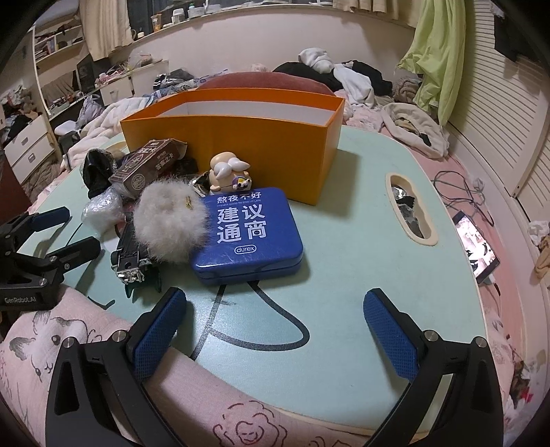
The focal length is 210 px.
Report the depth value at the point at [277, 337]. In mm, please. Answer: 101 millimeters
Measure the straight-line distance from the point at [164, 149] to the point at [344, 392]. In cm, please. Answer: 20.3 centimeters
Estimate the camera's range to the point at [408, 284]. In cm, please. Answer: 11.9 centimeters
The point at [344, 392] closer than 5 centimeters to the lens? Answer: No
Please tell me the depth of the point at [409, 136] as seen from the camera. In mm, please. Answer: 605 millimeters
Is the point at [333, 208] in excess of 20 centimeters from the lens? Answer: No
